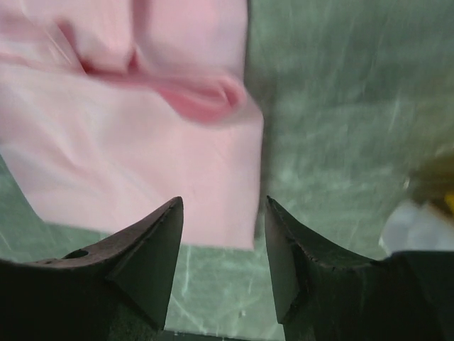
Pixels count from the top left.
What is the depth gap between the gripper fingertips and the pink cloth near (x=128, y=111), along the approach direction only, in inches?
2.9 inches
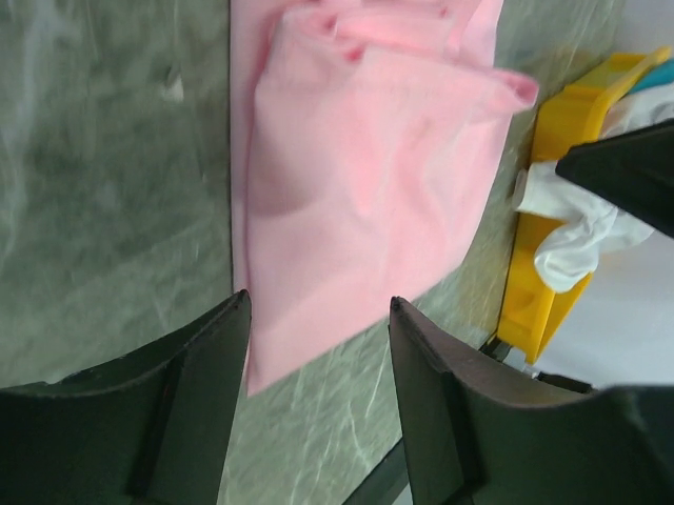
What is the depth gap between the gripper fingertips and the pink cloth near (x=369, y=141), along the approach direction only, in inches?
3.8 inches
